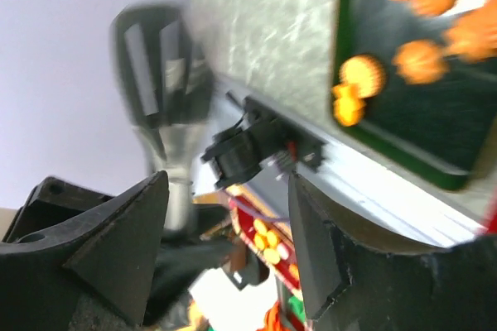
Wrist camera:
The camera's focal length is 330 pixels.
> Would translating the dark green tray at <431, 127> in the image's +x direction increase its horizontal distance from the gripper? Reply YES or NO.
YES
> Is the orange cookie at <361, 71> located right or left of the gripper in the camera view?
Right
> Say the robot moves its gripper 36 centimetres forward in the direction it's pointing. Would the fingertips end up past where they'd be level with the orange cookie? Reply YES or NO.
YES
